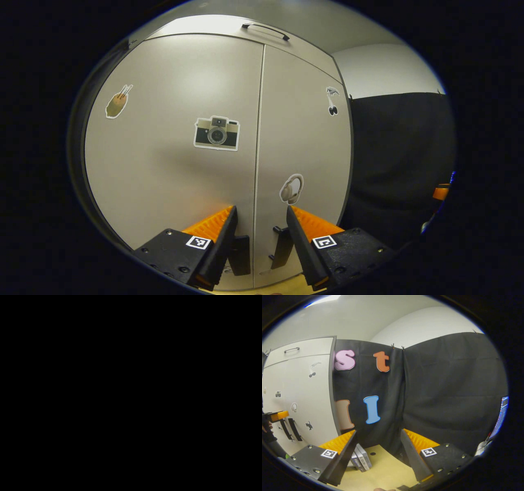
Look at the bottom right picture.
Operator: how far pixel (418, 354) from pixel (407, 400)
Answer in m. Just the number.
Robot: 0.598
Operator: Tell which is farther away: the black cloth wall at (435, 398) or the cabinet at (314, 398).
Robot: black cloth wall
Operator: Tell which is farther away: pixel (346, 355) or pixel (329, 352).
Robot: pixel (346, 355)
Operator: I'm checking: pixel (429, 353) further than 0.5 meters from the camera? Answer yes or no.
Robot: Yes.
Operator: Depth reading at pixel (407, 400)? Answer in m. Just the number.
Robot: 0.962
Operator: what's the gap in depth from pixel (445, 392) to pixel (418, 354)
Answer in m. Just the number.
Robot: 0.203
